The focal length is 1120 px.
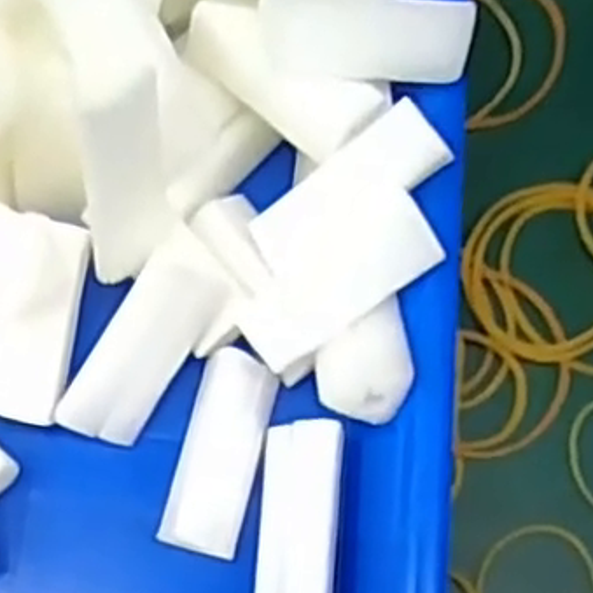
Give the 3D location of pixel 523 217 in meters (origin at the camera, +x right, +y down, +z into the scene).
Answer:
(0.058, -0.020, 0.295)

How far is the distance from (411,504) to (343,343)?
0.038 m

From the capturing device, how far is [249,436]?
25.7cm

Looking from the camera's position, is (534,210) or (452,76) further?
(534,210)

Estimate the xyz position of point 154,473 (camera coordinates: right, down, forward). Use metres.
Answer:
(-0.033, 0.041, 0.259)

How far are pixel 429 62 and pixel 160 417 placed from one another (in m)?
0.101

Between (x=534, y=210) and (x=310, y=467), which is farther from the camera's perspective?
(x=534, y=210)

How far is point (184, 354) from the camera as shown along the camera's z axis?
0.254 m

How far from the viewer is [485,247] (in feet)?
0.957

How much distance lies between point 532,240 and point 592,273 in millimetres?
17

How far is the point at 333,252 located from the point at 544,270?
2.82 inches

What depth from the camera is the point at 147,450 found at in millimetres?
260

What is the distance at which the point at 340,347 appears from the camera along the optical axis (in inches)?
9.68

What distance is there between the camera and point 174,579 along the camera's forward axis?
0.828ft

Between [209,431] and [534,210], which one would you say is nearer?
[209,431]

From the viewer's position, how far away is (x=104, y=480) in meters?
0.258

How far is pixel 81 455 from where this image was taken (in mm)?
259

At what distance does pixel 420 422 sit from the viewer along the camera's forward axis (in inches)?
9.57

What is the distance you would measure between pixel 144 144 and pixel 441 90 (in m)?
0.074

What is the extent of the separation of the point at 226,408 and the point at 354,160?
0.062 metres

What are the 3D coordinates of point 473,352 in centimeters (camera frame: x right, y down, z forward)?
(4.4, 1.4, 28.2)
